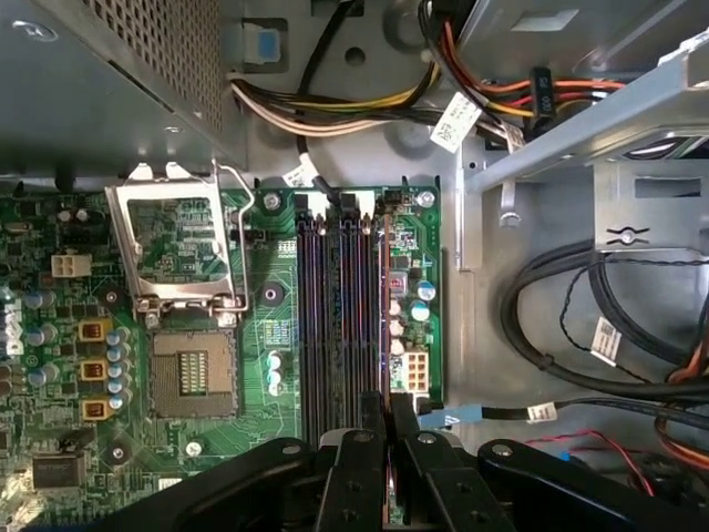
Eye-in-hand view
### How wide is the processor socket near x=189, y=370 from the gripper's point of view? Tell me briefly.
Maybe 3.9 centimetres.

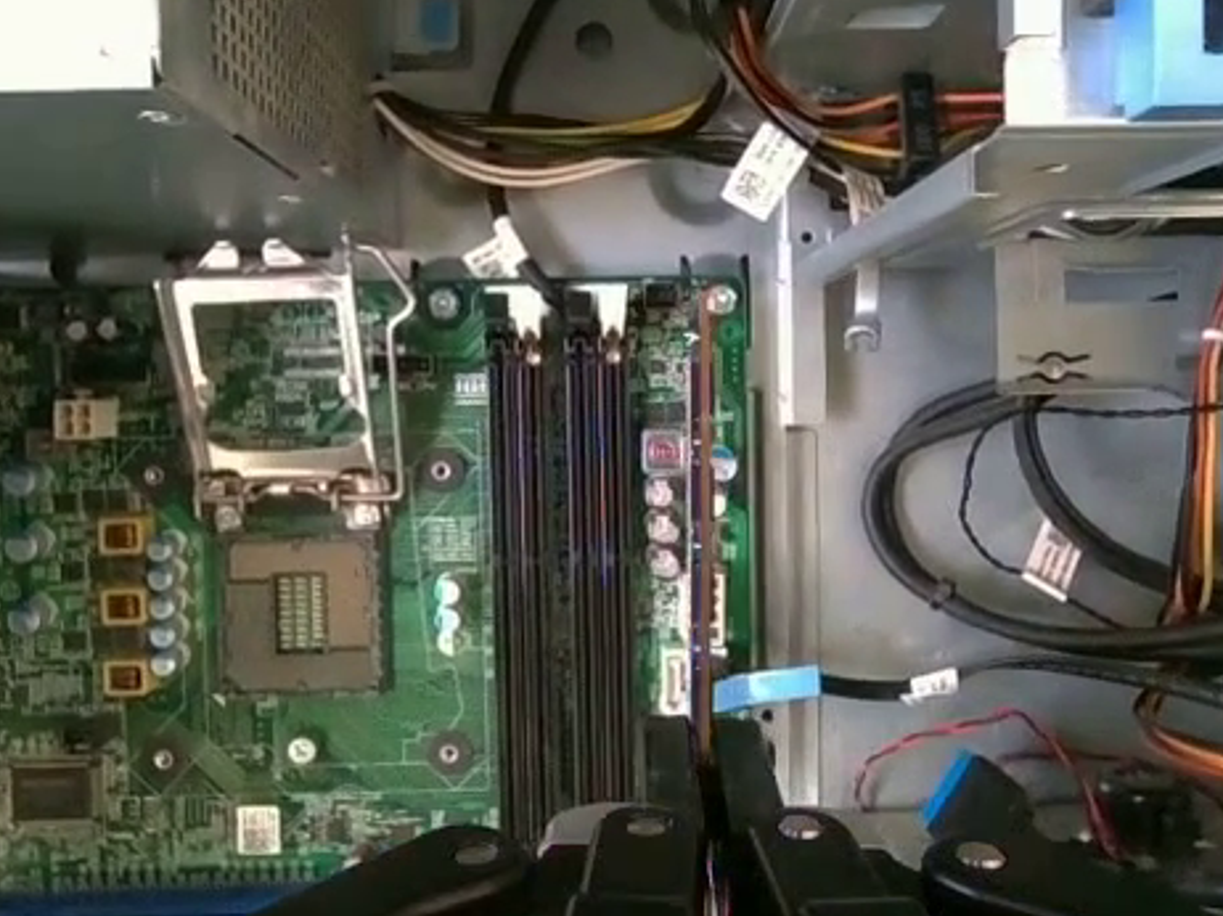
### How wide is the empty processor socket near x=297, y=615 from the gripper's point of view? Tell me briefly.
Maybe 4.1 centimetres.

